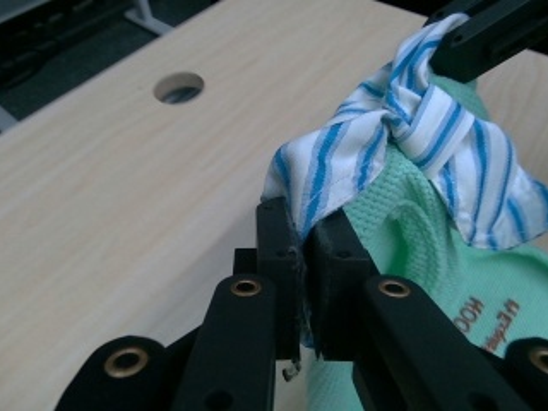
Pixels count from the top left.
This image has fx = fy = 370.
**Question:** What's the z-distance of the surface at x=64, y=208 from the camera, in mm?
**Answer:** 280 mm

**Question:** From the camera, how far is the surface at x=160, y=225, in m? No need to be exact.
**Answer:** 0.27 m

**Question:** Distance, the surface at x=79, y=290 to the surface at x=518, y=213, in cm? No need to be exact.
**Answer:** 25 cm

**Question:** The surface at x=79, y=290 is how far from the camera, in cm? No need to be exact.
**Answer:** 24 cm

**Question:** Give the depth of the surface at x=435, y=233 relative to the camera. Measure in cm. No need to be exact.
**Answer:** 12 cm

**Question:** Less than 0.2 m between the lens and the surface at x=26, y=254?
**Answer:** no

